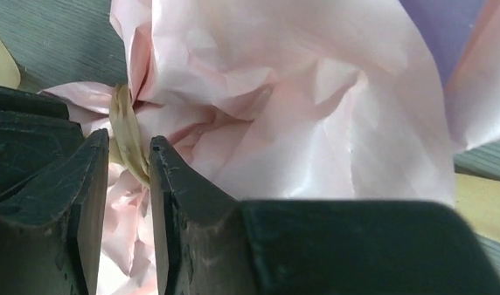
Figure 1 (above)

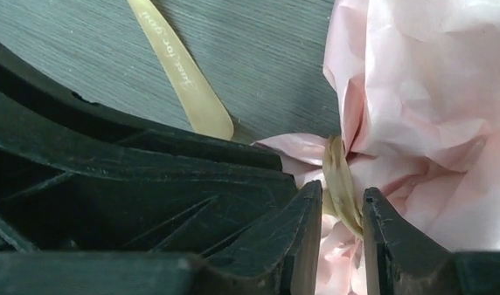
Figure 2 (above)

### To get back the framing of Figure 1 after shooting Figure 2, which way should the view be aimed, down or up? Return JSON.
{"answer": "down"}

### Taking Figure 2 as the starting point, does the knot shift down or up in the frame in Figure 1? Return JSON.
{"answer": "up"}

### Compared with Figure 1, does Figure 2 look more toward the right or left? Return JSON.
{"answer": "left"}

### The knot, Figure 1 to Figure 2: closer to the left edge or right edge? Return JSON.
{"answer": "right edge"}

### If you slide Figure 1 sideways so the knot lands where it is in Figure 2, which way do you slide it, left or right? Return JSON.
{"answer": "right"}

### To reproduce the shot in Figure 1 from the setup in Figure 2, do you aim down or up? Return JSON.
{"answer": "down"}

